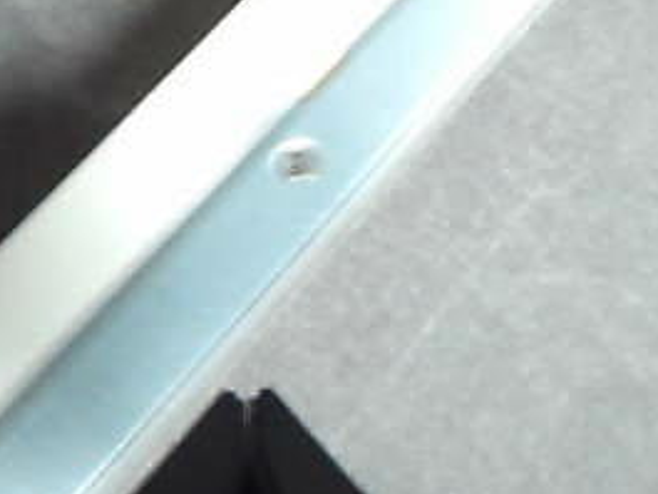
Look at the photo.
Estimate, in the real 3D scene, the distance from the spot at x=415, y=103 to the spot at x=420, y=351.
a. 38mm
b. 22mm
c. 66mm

c. 66mm

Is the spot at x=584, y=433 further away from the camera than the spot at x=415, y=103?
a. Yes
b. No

a. Yes

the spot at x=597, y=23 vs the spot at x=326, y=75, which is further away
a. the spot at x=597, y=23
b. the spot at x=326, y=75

a. the spot at x=597, y=23

